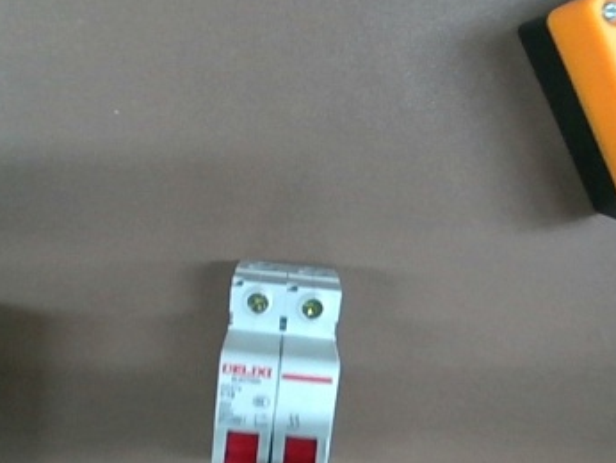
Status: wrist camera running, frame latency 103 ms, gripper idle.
Q: How far does point (422, 460) lie from the point of view of this shot? No need to be exact.
A: I'd say 27 cm.
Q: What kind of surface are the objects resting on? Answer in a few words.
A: A plain greyish-brown flat surface
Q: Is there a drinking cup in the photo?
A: No, there is no drinking cup in view.
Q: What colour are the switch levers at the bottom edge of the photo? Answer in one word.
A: Red
Q: Is point (490, 312) more in the foreground than the breaker seen at (276, 380)?
A: Nope.
Q: i need the depth for point (408, 244)
No need to be exact.
A: Roughly 26 cm.
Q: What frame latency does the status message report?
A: The reported frame latency is 103 ms.
